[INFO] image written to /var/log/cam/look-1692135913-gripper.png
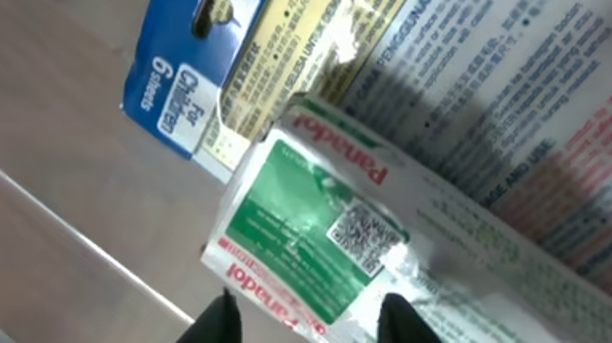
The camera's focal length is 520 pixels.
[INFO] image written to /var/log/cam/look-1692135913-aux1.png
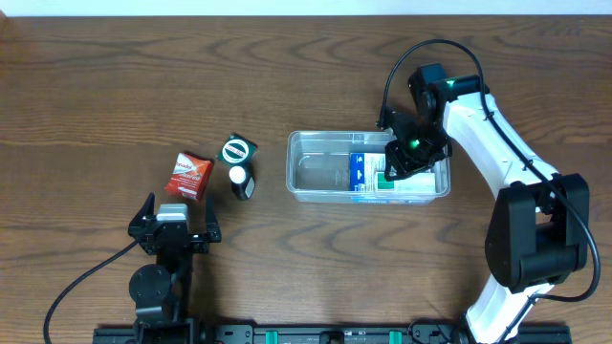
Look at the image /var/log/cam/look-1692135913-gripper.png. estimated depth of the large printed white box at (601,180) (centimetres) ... 10.8
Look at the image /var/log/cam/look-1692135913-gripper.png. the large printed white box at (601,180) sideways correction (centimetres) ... 6.1 right
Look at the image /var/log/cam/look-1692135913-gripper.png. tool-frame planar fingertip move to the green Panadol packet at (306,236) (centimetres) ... 0.1 left / 0.7 up
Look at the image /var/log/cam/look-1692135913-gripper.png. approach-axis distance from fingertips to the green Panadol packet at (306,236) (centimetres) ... 2.2
